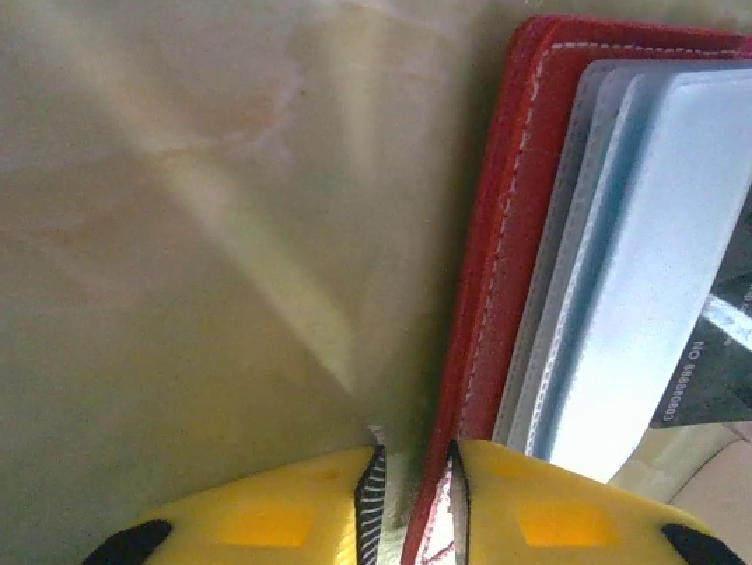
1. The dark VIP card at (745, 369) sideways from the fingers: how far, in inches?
right: 3.3 in
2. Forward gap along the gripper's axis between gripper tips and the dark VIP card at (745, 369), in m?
roughly 0.040 m
